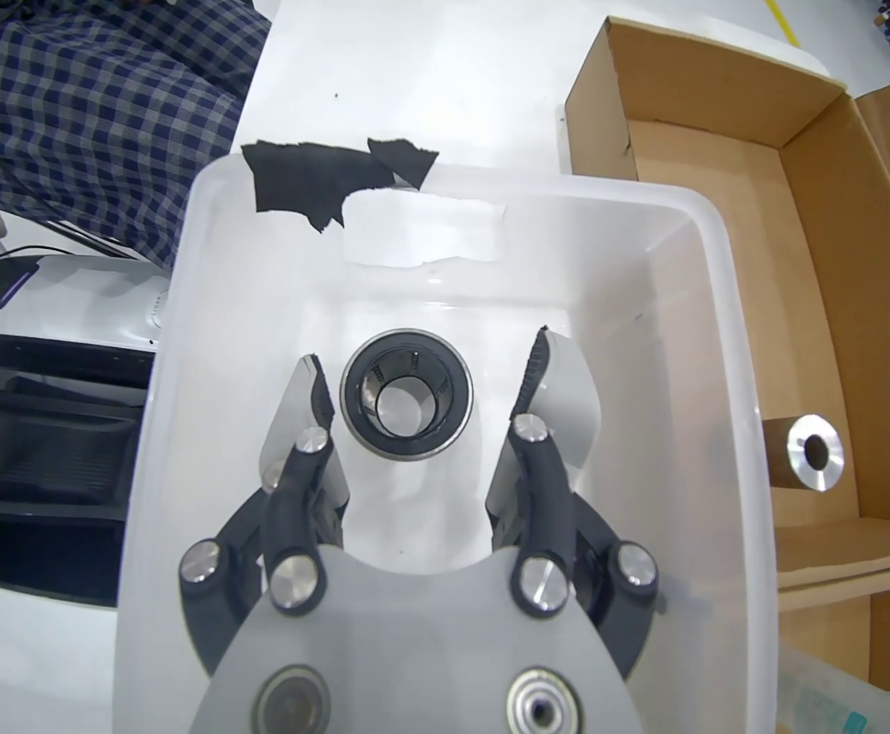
the bushing near (354, 403) width (real):
49 millimetres
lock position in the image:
No lock in this image
